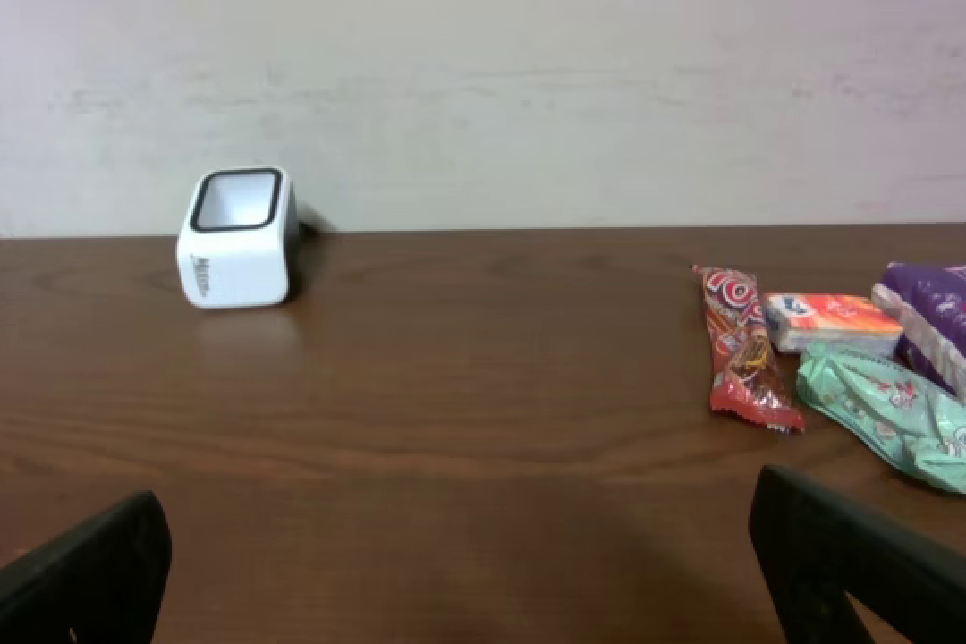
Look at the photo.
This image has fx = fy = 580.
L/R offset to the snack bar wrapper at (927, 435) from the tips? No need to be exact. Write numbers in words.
right: twenty-five centimetres

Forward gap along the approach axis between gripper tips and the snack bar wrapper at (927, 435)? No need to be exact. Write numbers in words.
seventeen centimetres

